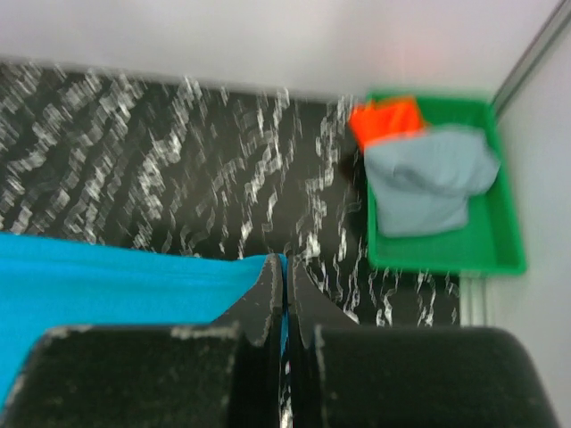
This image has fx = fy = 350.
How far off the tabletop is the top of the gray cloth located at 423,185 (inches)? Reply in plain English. Its top is 5.4in up.
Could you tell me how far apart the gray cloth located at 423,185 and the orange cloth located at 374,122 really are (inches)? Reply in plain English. It's about 5.8in.
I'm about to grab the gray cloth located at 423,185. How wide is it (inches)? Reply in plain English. Approximately 8.9in.
